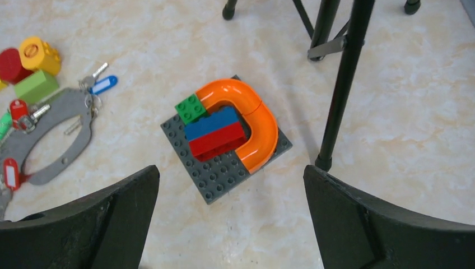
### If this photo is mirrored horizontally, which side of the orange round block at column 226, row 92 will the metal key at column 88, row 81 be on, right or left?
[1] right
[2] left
[1] right

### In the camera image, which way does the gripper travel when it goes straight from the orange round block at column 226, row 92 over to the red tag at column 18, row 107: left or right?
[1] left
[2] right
[1] left

